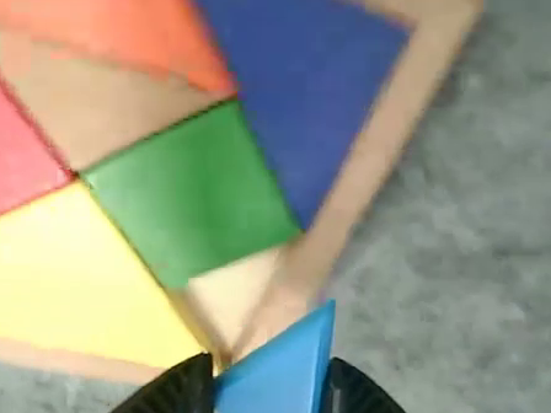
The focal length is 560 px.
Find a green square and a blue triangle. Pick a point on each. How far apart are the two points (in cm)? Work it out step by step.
Green square: pixel (194, 189), depth ≈ 12.5 cm
Blue triangle: pixel (287, 398), depth ≈ 11.6 cm
Gap across the image ≈ 4.9 cm
Depth gap = 12.5 - 11.6 = 0.9 cm
Distance = √(gap across the image² + depth gap²) = √(4.9² + 0.9²) = 5.0 cm
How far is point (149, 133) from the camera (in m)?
0.118
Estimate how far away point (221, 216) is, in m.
0.130
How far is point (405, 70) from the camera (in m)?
0.112
